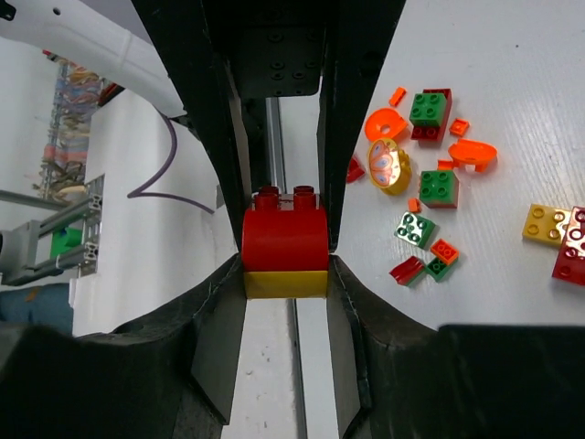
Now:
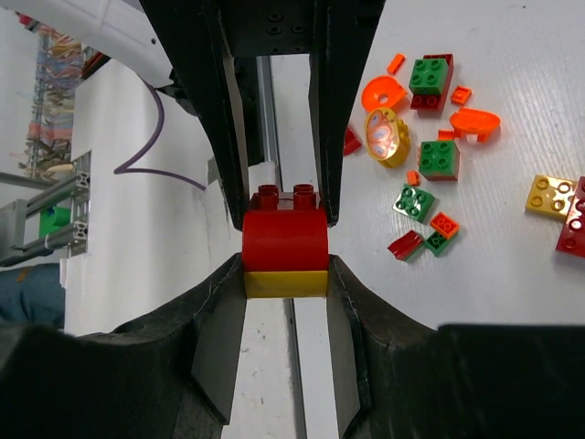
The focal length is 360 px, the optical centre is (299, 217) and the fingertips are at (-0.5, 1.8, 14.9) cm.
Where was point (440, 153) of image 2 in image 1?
[439, 182]
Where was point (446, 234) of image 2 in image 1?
[446, 260]
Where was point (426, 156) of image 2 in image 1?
[426, 185]
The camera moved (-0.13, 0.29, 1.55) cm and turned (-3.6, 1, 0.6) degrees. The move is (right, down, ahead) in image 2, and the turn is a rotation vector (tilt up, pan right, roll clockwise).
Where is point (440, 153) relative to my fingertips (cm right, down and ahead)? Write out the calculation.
In image 1: (439, 182)
Lens distortion: small
With the camera's turn undone = (439, 182) rotated by (3.6, -1, -0.6) degrees = (432, 158)
Disparity in x = 432 - 440 = -8 px, too small to triangulate
Estimated depth ≈ 35.5 cm
Right of the camera = (x - centre x) * depth / focal length = (440 - 299) * 35.5 / 360 = 13.9 cm
Down from the camera = (y - centre y) * depth / focal length = (153 - 217) * 35.5 / 360 = -6.3 cm
Offset = (right, down, depth) - fingertips = (13.9, -6.3, 35.5) - (-0.5, 1.8, 14.9) = (14.4, -8.1, 20.6) cm
Between the fingers? no
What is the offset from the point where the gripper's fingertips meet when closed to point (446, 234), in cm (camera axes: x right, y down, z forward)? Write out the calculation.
In image 1: (446, 260)
Lens distortion: small
With the camera's turn undone = (446, 260) rotated by (3.6, -1, -0.6) degrees = (438, 235)
Disparity in x = 438 - 446 = -8 px, too small to triangulate
Estimated depth ≈ 35.4 cm
Right of the camera = (x - centre x) * depth / focal length = (446 - 299) * 35.4 / 360 = 14.5 cm
Down from the camera = (y - centre y) * depth / focal length = (234 - 217) * 35.4 / 360 = 1.7 cm
Offset = (right, down, depth) - fingertips = (14.5, 1.7, 35.4) - (-0.5, 1.8, 14.9) = (15.0, -0.1, 20.5) cm
Between the fingers? no
